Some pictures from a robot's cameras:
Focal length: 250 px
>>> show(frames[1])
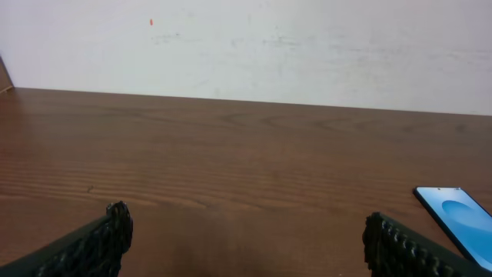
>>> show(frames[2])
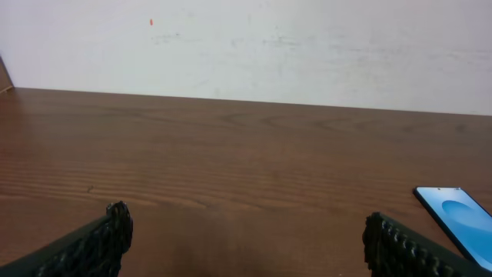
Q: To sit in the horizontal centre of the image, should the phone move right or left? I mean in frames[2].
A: Left
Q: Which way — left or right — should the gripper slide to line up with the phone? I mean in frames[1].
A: Right
